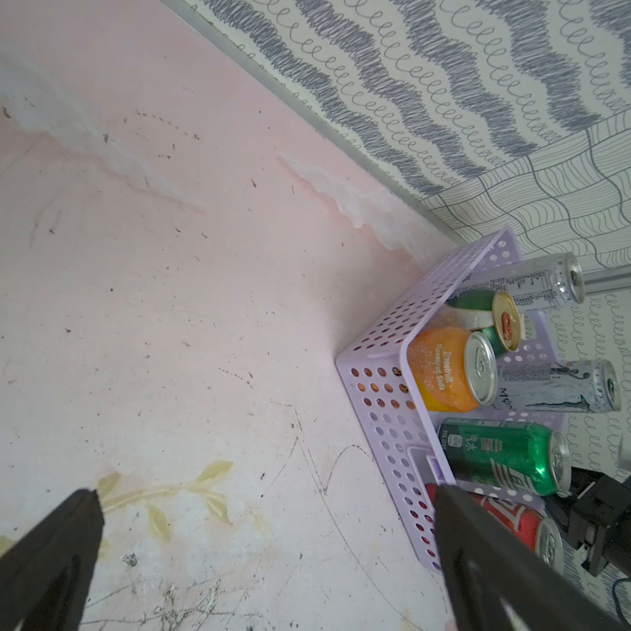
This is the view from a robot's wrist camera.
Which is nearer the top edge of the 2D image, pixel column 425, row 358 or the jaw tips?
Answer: pixel column 425, row 358
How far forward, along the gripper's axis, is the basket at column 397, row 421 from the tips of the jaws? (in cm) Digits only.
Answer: 18.0
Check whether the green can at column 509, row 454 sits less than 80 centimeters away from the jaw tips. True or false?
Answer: true
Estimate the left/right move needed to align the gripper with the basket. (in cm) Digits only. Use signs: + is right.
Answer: 11.8
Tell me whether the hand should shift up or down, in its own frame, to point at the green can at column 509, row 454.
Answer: down
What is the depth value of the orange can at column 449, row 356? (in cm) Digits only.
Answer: 30.2
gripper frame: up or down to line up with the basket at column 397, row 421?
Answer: down
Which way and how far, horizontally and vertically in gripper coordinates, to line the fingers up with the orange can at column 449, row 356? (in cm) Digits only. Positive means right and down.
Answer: 15.6, 8.3
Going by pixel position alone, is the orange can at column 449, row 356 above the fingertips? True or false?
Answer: true
